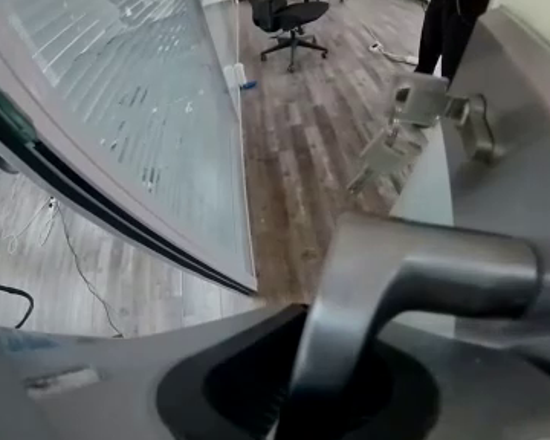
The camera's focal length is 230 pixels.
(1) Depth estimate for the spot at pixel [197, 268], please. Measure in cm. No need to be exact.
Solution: Along the camera's viewing axis, the spot at pixel [197, 268] is 56cm out.
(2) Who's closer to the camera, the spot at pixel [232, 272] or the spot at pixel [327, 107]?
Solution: Of the spot at pixel [232, 272] and the spot at pixel [327, 107], the camera is closer to the spot at pixel [232, 272].
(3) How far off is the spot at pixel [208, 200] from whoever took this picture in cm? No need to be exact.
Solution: The spot at pixel [208, 200] is at a depth of 75cm.
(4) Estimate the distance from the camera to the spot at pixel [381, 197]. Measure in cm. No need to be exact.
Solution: Looking through the camera, the spot at pixel [381, 197] is about 118cm away.
